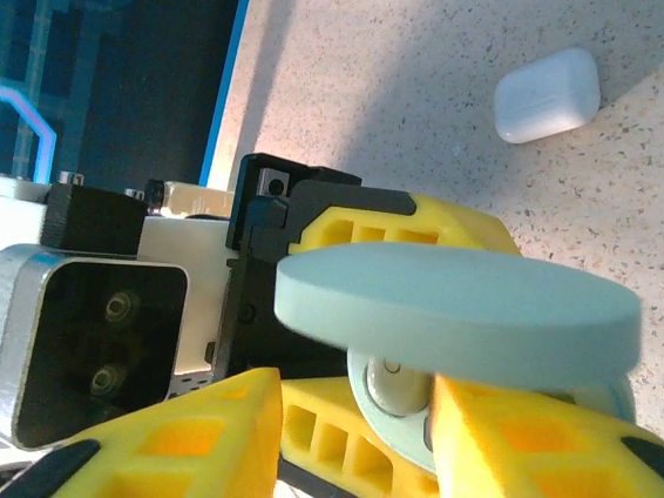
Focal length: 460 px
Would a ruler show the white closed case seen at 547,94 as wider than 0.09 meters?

no

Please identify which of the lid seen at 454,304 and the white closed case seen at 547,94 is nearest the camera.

the lid

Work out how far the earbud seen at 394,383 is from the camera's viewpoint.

roughly 0.099 meters

